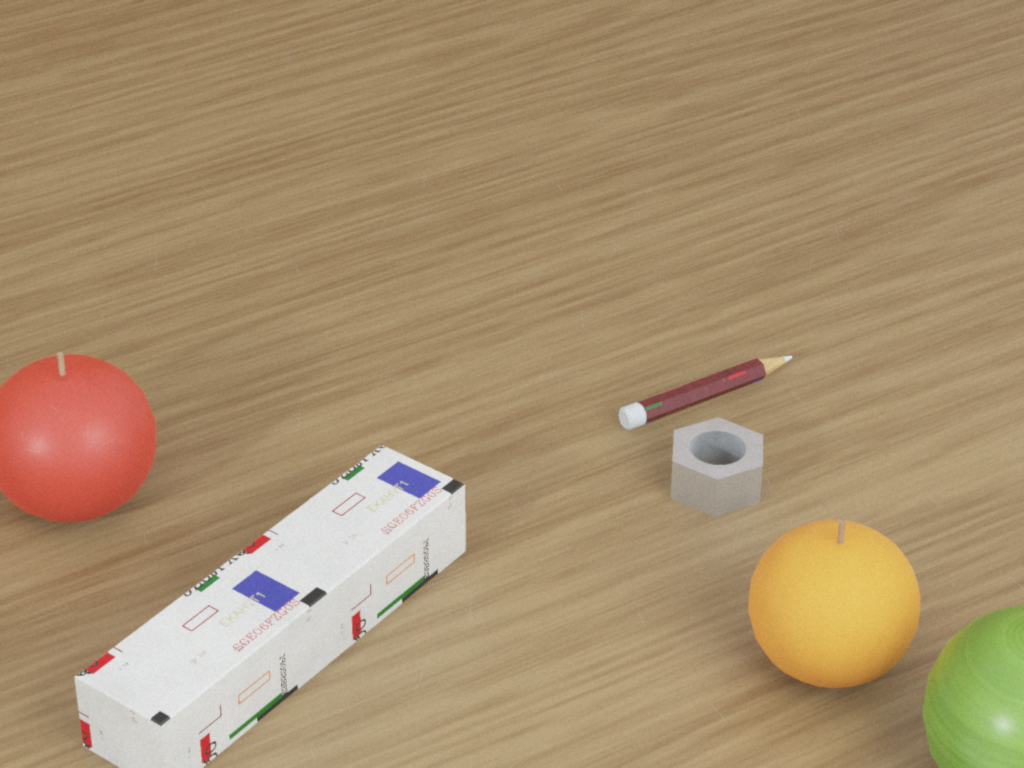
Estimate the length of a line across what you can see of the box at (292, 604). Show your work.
Actual size: about 18.7 cm
Edges: (97, 753), (457, 481)
Size in pixels = sqrt((457 - 97)^2 + (753 - 481)^2) = 451 px
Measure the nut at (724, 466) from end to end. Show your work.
Actual size: about 3.8 cm
Edges: (672, 464), (761, 469)
Size in pixels = sqrt((761 - 672)^2 + (469 - 464)^2) = 89 px
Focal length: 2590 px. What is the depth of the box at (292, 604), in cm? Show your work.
Depth = focal length * actual size / size in pixels = 2590 * 18.7 / 451 = 107.4 cm
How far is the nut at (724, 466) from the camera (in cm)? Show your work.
Depth = focal length * actual size / size in pixels = 2590 * 3.8 / 89 = 110.6 cm
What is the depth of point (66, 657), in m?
1.034
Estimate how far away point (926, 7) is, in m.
1.489
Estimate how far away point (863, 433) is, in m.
1.157
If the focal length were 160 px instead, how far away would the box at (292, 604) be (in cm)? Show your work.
Depth = focal length * actual size / size in pixels = 160 * 18.7 / 451 = 6.6 cm
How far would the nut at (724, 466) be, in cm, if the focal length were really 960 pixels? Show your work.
Depth = focal length * actual size / size in pixels = 960 * 3.8 / 89 = 41.0 cm
